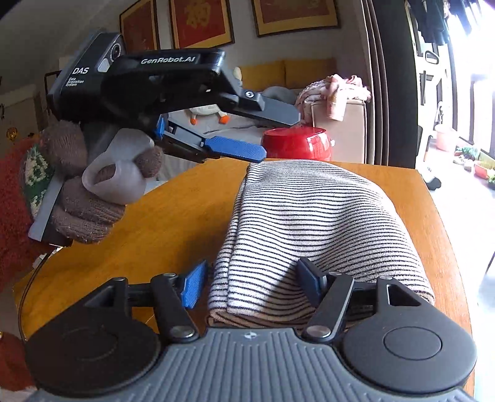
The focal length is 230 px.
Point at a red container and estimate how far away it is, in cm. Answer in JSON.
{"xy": [296, 143], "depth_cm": 70.9}
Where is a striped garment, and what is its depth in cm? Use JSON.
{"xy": [318, 211], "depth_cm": 15.9}
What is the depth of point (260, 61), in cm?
164.1
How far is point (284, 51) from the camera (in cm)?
152.4
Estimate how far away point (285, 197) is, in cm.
16.9
